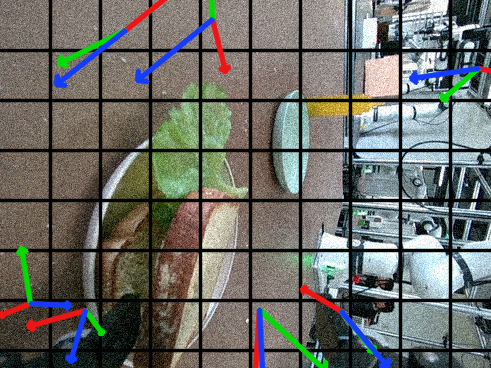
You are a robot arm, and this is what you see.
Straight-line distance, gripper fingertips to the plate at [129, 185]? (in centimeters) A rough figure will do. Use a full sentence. The gap between the jaw tips and the plate at [129, 185] is about 11 centimeters.
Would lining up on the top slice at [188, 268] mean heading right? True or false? False.
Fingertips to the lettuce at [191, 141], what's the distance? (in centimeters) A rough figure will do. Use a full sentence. The lettuce at [191, 141] is located 11 centimeters from the end effector's fingertips.
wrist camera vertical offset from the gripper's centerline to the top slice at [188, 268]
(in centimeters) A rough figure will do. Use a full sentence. From the hand camera's perspective, the top slice at [188, 268] is offset from the gripper centerline by 2 centimeters up.
